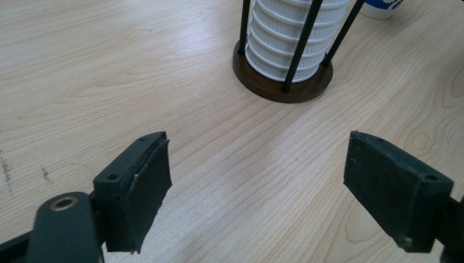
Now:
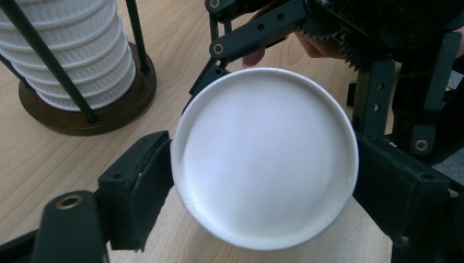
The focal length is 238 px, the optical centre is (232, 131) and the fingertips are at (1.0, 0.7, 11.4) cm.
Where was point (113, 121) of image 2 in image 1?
[299, 95]
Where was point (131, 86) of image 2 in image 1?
[315, 74]
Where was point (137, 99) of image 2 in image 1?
[318, 85]
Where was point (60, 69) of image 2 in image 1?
[304, 40]
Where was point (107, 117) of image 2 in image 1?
[295, 91]
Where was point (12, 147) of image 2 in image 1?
[222, 92]
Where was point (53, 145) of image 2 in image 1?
[248, 100]
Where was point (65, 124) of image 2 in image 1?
[263, 85]
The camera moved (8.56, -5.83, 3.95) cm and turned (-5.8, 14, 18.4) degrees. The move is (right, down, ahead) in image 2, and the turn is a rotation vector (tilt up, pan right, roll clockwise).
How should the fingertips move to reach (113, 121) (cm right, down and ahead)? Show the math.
Same point in image 1: (299, 95)
Lens distortion: small
Corrected for the turn = (299, 95) rotated by (5.8, -14, -18.4) degrees = (223, 62)
Parallax in x = 223 − 113 = 110 px
Pixels from centre = 223 − 232 = -9 px
Depth = (focal length × move right − pixels from centre × move ahead) / parallax = (238 × 8.56 − (-9) × 3.95) / 110 = (2037.28 − (-35.55)) / 110 = 2072.83 / 110 = 18.8 cm
Right of the camera = (x − centre x) × depth / focal length = (113 − 232) × 18.8 / 238 = -9.4 cm
Down from the camera = (y − centre y) × depth / focal length = (121 − 131) × 18.8 / 238 = -0.8 cm
Offset = (right, down, depth) − fingertips = (-9.4, -0.8, 18.8) − (1.0, 0.7, 11.4) = (-10.4, -1.5, 7.4) cm
If I closed now, would that point be between the fingertips? no
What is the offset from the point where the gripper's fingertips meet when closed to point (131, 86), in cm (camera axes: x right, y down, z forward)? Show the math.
Same point in image 1: (315, 74)
Lens distortion: small
Corrected for the turn = (315, 74) rotated by (5.8, -14, -18.4) degrees = (231, 37)
Parallax in x = 231 − 131 = 100 px
Pixels from centre = 231 − 232 = -1 px
Depth = (focal length × move right − pixels from centre × move ahead) / parallax = (238 × 8.56 − (-1) × 3.95) / 100 = (2037.28 − (-3.95)) / 100 = 2041.23 / 100 = 20.4 cm
Right of the camera = (x − centre x) × depth / focal length = (131 − 232) × 20.4 / 238 = -8.7 cm
Down from the camera = (y − centre y) × depth / focal length = (86 − 131) × 20.4 / 238 = -3.9 cm
Offset = (right, down, depth) − fingertips = (-8.7, -3.9, 20.4) − (1.0, 0.7, 11.4) = (-9.7, -4.6, 9.0) cm
If I closed now, would that point be between the fingertips? no
